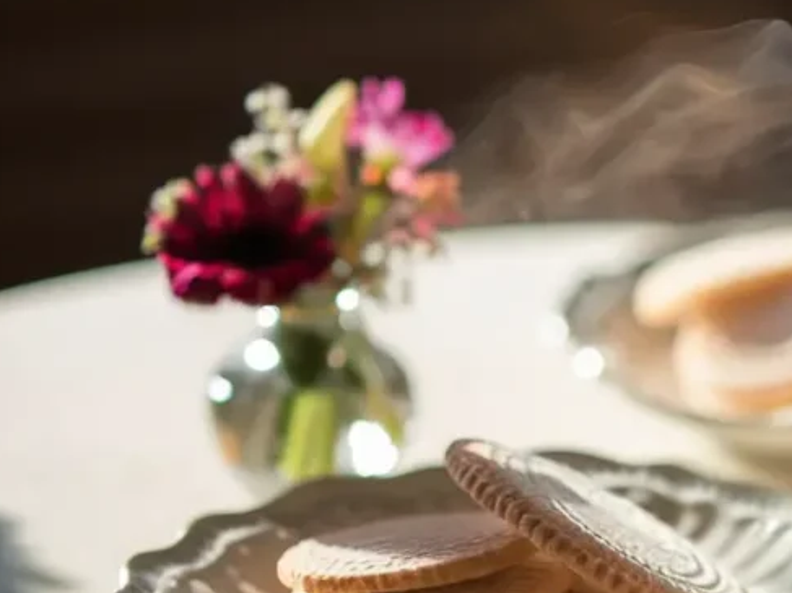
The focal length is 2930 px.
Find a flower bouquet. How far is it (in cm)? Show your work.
Location: (309, 273)
Edge pixels: (283, 483), (330, 86)
Apparent size = sqrt((330 - 283)^2 + (483 - 86)^2) = 400 px
True size: about 11.6 cm
Depth = focal length * true size / apparent size = 2930 * 11.6 / 400 = 85.0 cm
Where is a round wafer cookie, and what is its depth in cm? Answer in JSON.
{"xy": [600, 536], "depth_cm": 69.6}
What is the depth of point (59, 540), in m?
0.819
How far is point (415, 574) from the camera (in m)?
0.690
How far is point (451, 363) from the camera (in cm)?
96.2
